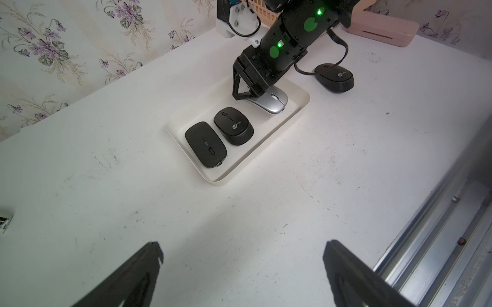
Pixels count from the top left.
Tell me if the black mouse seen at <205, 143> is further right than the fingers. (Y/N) N
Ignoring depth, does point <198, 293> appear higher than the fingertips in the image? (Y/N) N
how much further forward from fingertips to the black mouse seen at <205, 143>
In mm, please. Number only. 252
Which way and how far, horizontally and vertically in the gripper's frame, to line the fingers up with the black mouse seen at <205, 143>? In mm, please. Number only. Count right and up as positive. (-75, -54)
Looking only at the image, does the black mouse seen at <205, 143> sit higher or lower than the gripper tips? higher
